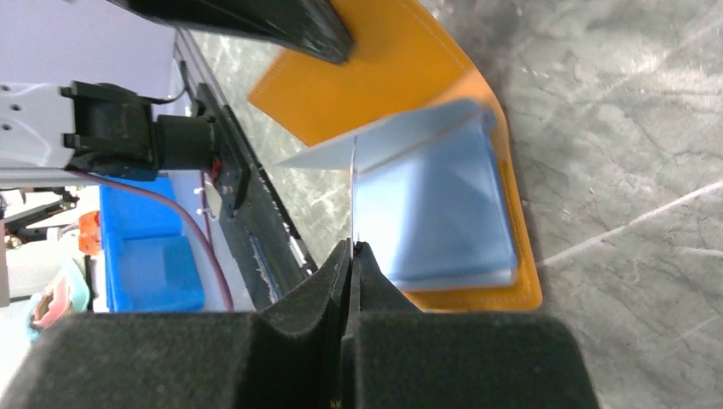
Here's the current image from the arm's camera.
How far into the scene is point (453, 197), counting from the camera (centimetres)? around 15.9 centimetres
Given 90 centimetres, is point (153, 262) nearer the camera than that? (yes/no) yes
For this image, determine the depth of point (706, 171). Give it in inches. around 4.1 inches
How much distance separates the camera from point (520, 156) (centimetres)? around 14.8 centimetres
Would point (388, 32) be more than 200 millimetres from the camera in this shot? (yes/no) no
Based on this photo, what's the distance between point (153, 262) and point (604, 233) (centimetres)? around 60.4 centimetres
